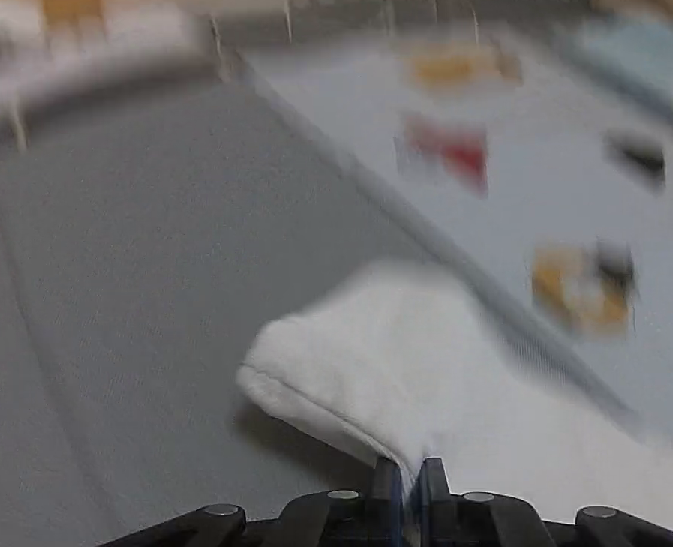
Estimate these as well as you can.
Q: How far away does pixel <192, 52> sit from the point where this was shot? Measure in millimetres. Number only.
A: 465
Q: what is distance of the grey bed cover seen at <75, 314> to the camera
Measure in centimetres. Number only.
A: 25.2
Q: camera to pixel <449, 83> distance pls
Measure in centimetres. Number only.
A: 46.4
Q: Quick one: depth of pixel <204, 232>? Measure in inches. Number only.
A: 11.8
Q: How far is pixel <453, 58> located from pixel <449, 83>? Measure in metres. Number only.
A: 0.060
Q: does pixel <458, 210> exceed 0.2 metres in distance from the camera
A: yep
